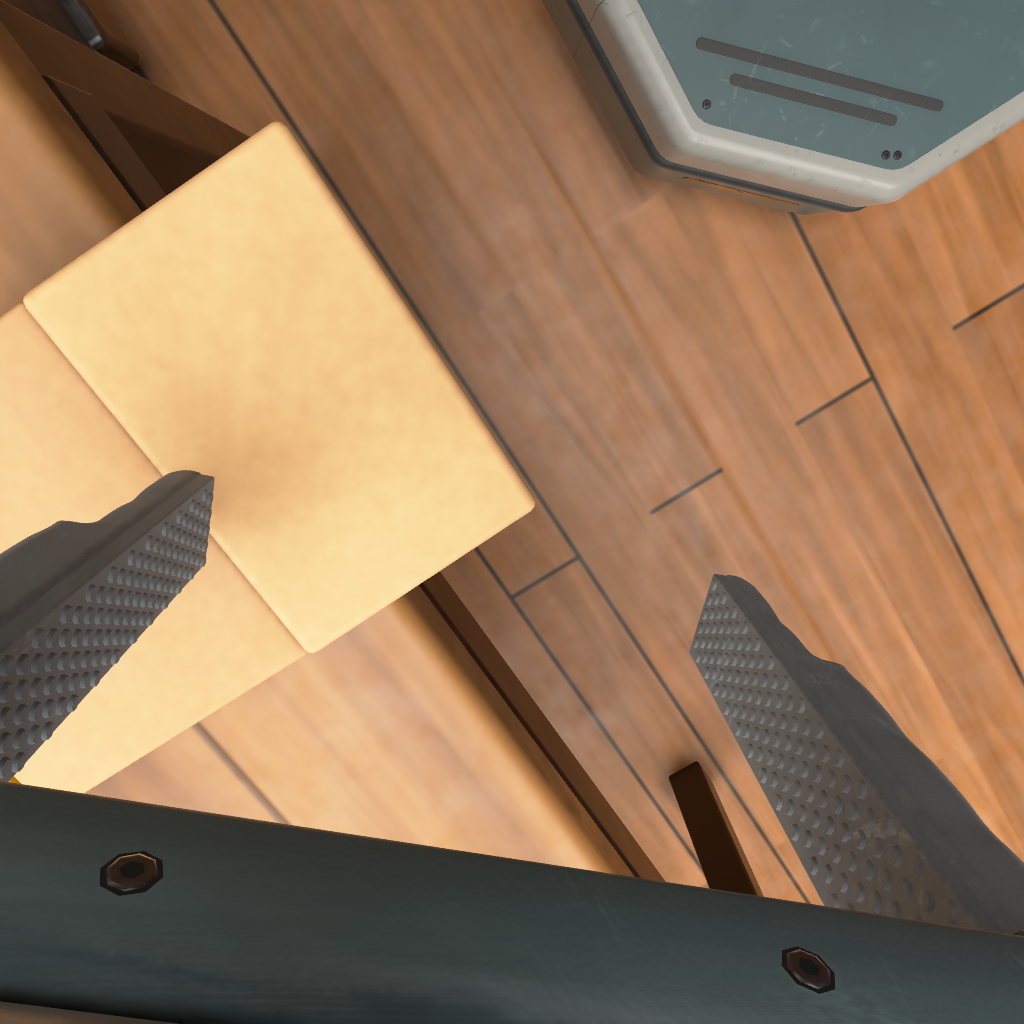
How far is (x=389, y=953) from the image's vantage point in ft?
0.206

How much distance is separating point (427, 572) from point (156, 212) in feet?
0.378

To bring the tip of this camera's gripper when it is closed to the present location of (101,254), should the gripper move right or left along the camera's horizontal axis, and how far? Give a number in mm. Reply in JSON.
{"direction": "left", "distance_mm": 89}

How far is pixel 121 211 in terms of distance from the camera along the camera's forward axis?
297 millimetres

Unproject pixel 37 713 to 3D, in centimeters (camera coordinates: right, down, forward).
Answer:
(-7.3, 3.1, 12.2)

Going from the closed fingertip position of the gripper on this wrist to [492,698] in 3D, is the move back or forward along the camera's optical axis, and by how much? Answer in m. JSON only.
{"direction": "forward", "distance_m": 0.166}

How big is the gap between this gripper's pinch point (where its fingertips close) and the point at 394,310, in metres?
0.070

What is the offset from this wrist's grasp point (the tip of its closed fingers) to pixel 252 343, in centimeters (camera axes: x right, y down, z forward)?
(-5.4, -5.8, -0.1)

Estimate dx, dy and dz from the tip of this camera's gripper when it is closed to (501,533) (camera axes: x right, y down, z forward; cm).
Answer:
(-0.3, 1.7, 94.9)

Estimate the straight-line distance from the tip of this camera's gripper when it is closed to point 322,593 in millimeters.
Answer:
45

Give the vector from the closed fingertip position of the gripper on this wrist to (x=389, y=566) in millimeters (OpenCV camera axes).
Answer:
(-22, 1, 18)

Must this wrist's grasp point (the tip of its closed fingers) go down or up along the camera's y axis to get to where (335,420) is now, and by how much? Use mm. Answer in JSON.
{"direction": "up", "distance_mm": 39}

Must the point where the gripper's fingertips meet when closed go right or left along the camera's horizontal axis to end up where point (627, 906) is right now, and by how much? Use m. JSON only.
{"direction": "right", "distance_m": 0.023}

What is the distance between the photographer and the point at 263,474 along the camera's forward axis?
0.215 meters

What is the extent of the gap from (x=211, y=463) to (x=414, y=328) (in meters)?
0.065

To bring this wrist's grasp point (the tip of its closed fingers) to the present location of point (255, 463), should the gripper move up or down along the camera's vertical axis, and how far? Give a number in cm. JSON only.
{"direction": "up", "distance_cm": 2.8}

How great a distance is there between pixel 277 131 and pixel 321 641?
13.4cm

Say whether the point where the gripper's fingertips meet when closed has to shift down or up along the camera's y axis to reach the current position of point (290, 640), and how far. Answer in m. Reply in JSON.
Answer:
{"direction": "down", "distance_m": 0.023}

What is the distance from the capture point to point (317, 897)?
0.067m

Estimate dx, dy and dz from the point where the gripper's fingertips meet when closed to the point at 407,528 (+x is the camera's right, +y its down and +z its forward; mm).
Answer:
(-17, -10, 16)
